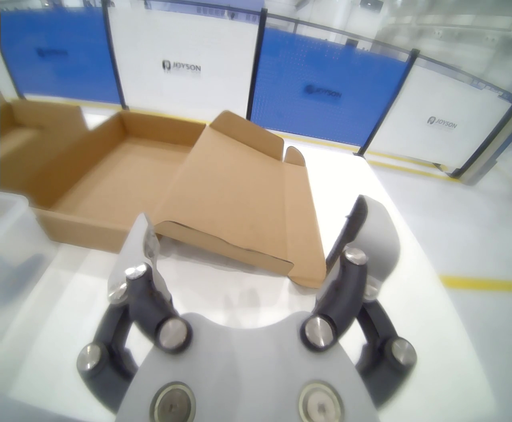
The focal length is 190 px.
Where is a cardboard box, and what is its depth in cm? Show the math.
Position in the image: (228, 195)
Endpoints: (50, 160), (313, 207)
Size in pixels = √((313 - 50)² + (207 - 160)²) = 267 px
Physical size ≈ 48.5 cm
Distance = focal length × physical size / size in pixels = 190 × 48.5 / 267 = 34.5 cm
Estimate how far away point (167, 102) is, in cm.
218.1
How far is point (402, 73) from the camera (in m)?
1.858
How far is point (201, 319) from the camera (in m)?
0.063
